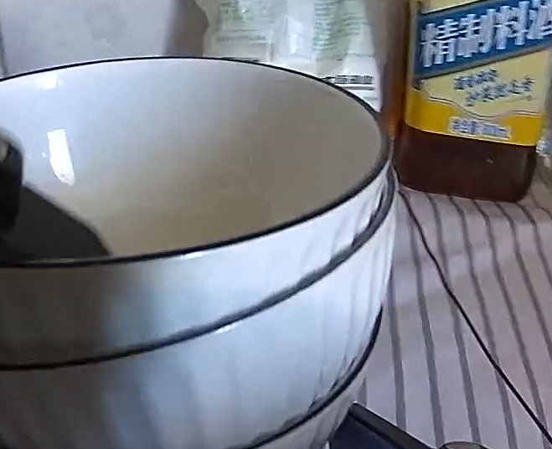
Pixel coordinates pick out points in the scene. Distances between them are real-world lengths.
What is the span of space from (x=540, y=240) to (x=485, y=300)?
59 mm

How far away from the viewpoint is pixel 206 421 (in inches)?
3.56

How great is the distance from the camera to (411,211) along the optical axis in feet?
0.941

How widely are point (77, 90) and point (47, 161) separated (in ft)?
0.067

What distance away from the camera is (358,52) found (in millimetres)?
306

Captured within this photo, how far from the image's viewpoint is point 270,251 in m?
0.079

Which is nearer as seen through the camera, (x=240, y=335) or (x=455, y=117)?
(x=240, y=335)

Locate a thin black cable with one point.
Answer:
(501, 374)

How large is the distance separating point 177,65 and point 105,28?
222 mm

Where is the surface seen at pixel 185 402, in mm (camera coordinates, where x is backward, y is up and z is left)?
(-86, -25, 12)

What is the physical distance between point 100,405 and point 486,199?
10.50 inches

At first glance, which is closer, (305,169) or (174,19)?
(305,169)

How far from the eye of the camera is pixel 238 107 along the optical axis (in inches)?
6.03

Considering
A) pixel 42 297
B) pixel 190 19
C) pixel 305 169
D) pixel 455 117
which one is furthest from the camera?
pixel 190 19

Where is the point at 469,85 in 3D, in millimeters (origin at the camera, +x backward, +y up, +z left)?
(-280, 65, -93)

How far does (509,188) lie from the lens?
0.994 feet

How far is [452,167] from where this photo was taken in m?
0.303

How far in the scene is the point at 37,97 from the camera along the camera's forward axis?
0.151 m
